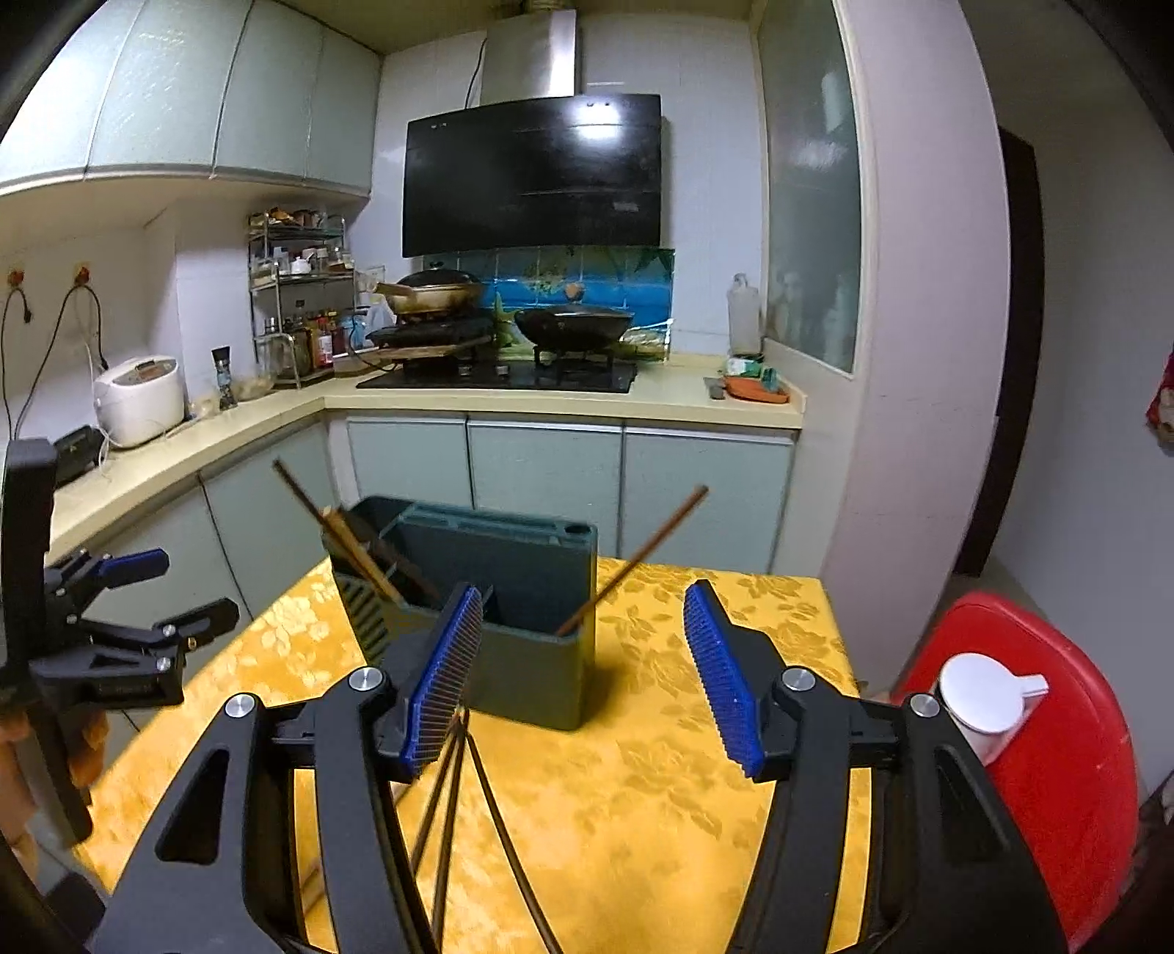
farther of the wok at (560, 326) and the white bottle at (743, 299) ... the white bottle
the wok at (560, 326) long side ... 28.4 cm
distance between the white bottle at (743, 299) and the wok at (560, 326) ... 58.4 cm
